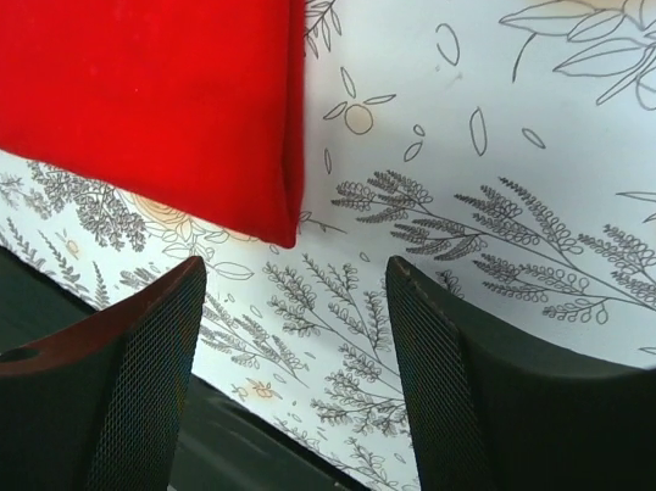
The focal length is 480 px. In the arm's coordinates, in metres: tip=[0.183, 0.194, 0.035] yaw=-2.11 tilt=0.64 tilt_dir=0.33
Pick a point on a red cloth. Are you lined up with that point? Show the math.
Red cloth: at (116, 45)
Going straight down, the gripper lands at: (329, 231)
Gap right in the picture ≈ -0.074 m
Gap up in the picture ≈ 0.059 m
Picture right, in the arm's axes = (cos(yaw), sin(yaw)) = (cos(-2.11), sin(-2.11)) = (-0.513, -0.858)
Picture up, in the arm's axes = (-sin(yaw), cos(yaw)) = (0.858, -0.513)
Move = gap right · picture right + gap up · picture up = -0.074 · (-0.513, -0.858) + 0.059 · (0.858, -0.513) = (0.089, 0.033) m
New position = tip + move = (0.183, 0.194) + (0.089, 0.033) = (0.272, 0.227) m
Length of the move = √(0.089² + 0.033²) = 0.095 m
Lined up (within 0.02 m)? 0.095 ≥ 0.02, so no
